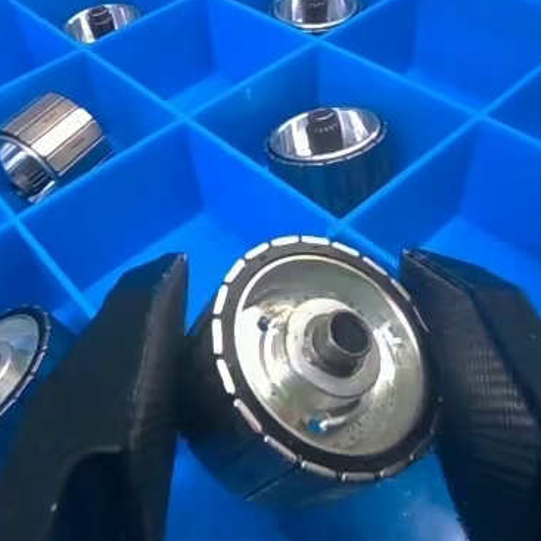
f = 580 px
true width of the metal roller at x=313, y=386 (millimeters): 37
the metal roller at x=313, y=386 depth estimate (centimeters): 8
